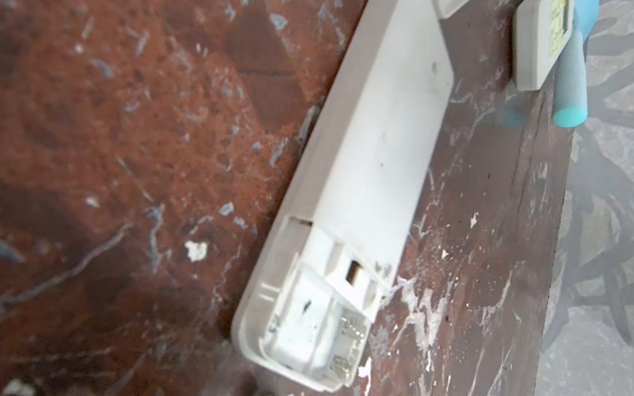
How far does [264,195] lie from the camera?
0.351 feet

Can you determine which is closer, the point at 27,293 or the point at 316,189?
the point at 27,293

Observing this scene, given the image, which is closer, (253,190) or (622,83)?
(253,190)

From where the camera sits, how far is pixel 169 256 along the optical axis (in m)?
0.08

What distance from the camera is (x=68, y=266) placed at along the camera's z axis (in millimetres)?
66

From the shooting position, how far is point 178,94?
82mm

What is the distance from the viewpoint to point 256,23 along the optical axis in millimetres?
99

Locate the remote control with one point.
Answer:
(368, 156)

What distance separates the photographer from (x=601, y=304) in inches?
23.85

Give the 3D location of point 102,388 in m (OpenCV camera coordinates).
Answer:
(-0.045, 0.037, 0.073)

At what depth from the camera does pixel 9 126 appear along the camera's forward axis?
57mm

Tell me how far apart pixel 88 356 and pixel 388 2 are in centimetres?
12.8

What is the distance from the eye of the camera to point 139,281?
0.257 ft

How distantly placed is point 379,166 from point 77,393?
0.10m

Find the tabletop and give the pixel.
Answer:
(18,109)

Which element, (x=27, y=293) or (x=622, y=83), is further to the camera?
(x=622, y=83)

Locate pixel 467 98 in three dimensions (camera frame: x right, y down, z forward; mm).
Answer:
(83, -52, 233)

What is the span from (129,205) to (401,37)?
0.10m

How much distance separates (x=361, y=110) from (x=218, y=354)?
0.248 feet
